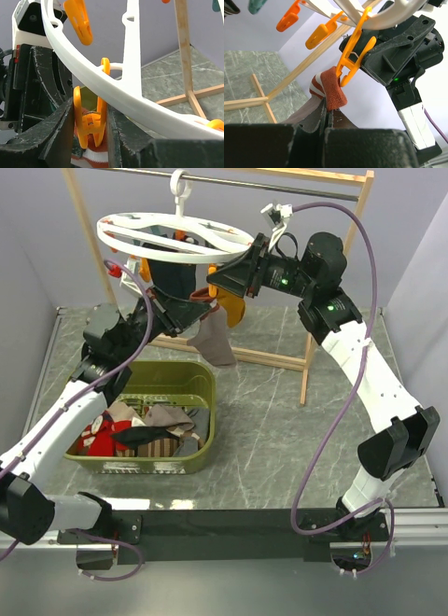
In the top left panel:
Question: Answer this for the image: the point at column 43, row 135 closer to the camera than the point at column 9, row 133?
Answer: Yes

Question: need distance the point at column 187, row 124 to the point at column 29, row 59
(in millimetres) A rough figure will do. Reply in plain English.
Answer: I get 176 mm.

Question: Identify the one closer to the camera: the point at column 79, row 68 or the point at column 16, row 48. Reply in plain English.
Answer: The nearer one is the point at column 79, row 68.

